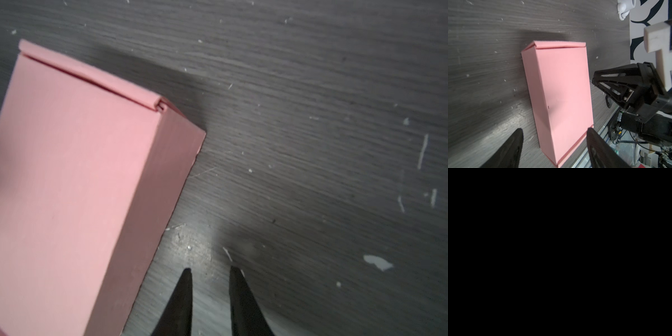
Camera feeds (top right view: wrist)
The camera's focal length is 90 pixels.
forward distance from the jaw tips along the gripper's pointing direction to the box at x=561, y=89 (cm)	5
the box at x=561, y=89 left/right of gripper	right
